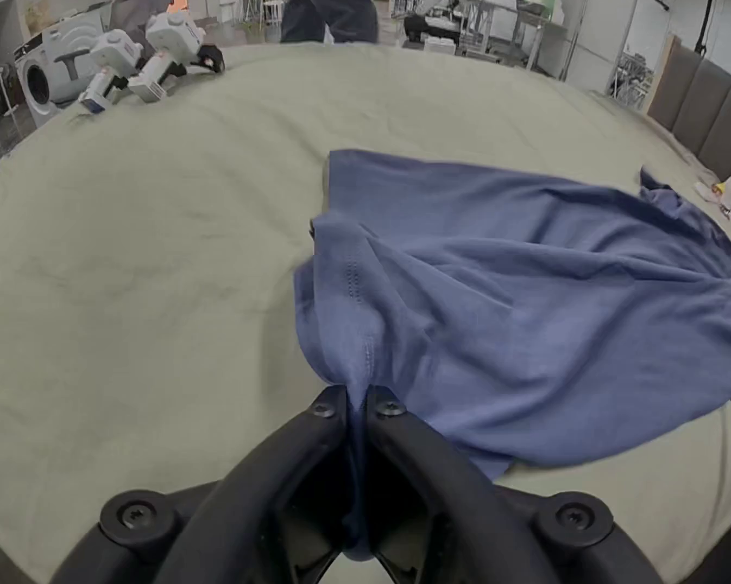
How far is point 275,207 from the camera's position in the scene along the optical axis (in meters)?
0.246

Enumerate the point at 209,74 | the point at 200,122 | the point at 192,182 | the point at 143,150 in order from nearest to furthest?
1. the point at 192,182
2. the point at 143,150
3. the point at 200,122
4. the point at 209,74

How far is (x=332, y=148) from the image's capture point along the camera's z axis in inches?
12.17

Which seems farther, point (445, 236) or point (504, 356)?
point (445, 236)

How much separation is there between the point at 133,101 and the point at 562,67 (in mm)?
3836

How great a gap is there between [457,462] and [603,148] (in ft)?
1.992

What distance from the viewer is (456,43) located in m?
2.645

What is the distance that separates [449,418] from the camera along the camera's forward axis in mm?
146

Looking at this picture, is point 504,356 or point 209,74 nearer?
point 504,356

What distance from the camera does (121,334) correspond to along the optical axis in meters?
0.167

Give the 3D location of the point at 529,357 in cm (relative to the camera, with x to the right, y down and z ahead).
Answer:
(9.7, 4.1, 16.6)

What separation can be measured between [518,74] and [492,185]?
0.710 m

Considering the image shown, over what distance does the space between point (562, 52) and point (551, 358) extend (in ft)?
12.920

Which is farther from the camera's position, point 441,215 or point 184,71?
point 184,71

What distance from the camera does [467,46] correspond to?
276.5cm

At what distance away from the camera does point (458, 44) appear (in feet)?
8.723

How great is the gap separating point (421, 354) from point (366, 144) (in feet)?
0.837

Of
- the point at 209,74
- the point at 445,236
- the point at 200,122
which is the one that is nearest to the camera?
the point at 445,236

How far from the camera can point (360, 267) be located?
16.8 centimetres

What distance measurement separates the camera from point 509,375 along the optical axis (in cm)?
15.8

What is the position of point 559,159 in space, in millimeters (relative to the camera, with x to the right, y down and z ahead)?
(276, -178, 350)

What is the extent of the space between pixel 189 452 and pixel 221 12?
6.957 m

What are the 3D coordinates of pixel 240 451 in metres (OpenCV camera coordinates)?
(-0.064, 0.085, 0.140)
